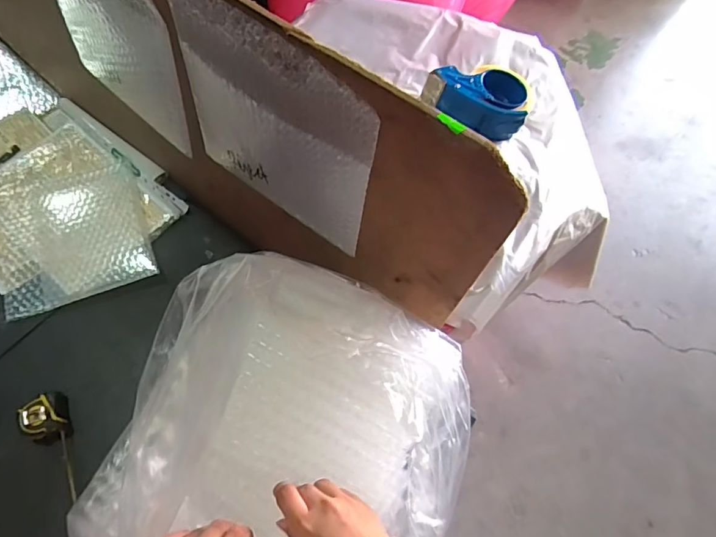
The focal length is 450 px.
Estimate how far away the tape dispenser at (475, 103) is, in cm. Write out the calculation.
Opposite edges: (430, 71), (524, 122)
Real span ≈ 16.9 cm
Span in pixels = sqrt((524 - 430)^2 + (122 - 71)^2) = 107 px
Distance from the camera = focal length * real span / span in pixels = 450 * 16.9 / 107 = 71.1 cm
